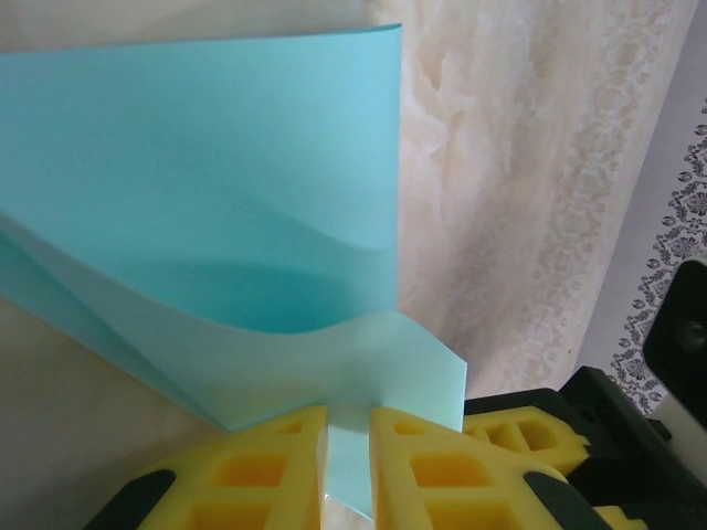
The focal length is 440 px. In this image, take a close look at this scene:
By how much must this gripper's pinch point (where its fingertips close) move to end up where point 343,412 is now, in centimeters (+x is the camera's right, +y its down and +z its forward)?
(-0.2, -0.4, -0.2)

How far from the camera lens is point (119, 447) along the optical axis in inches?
2.72

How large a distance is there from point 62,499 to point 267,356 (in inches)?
1.44

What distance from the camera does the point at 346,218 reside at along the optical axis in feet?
0.302

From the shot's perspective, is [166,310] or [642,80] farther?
[642,80]

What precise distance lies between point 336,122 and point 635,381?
0.701 meters

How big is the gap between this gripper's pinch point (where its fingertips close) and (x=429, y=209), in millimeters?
65

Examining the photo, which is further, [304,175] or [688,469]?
[688,469]

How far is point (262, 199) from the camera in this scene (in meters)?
0.072

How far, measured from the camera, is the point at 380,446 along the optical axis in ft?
0.239

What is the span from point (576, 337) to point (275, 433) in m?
0.507

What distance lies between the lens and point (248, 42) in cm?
6.4

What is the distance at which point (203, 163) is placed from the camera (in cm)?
6.2

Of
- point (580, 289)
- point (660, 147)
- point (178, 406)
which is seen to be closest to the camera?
point (178, 406)

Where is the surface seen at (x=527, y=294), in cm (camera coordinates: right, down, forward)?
(10.4, 1.5, 25.0)

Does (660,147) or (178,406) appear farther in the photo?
(660,147)

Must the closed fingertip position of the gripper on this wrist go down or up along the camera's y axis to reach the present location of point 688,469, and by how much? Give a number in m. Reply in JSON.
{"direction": "down", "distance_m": 0.020}

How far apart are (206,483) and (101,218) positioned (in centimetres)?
4.0

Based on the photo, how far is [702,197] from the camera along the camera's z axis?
54.8 cm

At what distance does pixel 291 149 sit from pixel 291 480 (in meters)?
0.052

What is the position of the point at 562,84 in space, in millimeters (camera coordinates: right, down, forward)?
(94, -80, 187)

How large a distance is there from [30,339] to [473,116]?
0.122m

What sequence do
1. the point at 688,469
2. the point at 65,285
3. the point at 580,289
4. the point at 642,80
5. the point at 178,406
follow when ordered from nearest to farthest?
the point at 65,285
the point at 178,406
the point at 688,469
the point at 642,80
the point at 580,289

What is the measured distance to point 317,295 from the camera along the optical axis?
0.302 feet

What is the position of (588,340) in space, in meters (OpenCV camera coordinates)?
(0.354, 0.105, 0.631)

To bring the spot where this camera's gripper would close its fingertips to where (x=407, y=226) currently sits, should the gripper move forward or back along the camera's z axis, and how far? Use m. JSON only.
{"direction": "forward", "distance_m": 0.025}

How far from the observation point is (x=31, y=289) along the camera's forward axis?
0.052 meters
